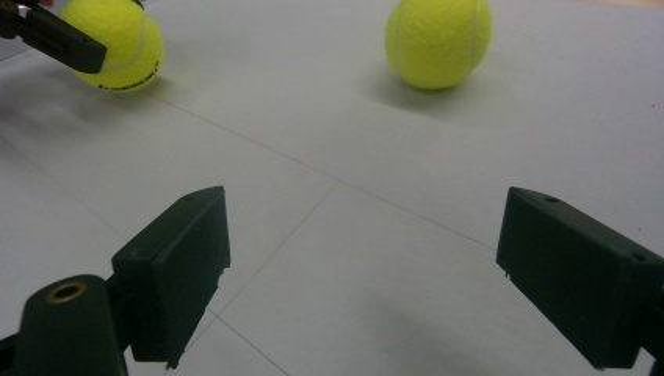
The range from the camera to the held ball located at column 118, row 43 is 22.5 cm.
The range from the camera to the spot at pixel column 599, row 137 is 19.6 cm.
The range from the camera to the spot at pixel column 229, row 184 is 19.7 cm.
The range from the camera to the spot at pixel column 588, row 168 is 18.2 cm.
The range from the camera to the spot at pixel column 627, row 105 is 21.3 cm.
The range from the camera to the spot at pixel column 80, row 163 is 22.2 cm.
